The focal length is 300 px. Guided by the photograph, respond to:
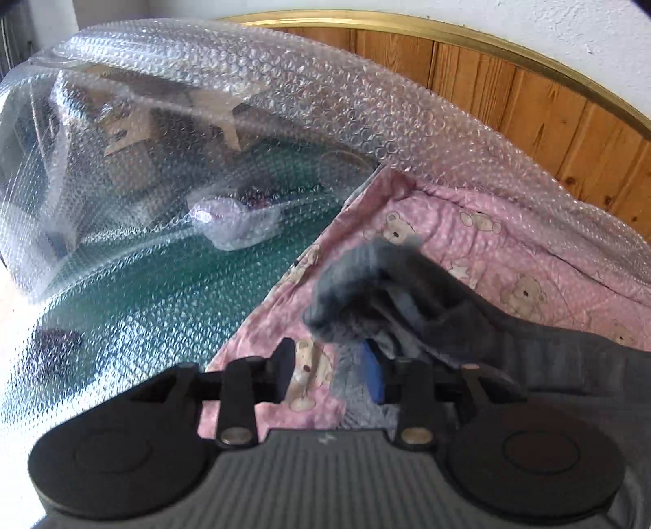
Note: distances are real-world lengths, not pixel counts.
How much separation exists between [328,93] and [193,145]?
0.187m

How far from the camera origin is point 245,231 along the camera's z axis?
0.314m

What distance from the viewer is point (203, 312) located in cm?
26.2

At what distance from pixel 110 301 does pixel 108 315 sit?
1.7 cm

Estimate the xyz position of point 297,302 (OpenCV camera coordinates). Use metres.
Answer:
(-0.026, 0.021, 0.259)

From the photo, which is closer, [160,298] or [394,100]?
[394,100]

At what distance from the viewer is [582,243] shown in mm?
258

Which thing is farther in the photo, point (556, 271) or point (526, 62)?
point (556, 271)

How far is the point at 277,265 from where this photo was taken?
288 millimetres

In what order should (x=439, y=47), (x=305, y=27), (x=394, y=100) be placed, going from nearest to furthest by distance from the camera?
(x=394, y=100) < (x=439, y=47) < (x=305, y=27)

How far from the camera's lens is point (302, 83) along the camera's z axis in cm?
20.2

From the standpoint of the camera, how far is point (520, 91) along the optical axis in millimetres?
222

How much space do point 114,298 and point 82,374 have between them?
91 mm

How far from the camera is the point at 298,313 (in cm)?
25.4

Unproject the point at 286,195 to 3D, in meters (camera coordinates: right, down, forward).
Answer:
(-0.046, -0.091, 0.325)

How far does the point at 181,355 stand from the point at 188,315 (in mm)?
39

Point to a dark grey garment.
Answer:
(407,301)

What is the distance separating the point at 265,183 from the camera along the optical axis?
1.056 ft
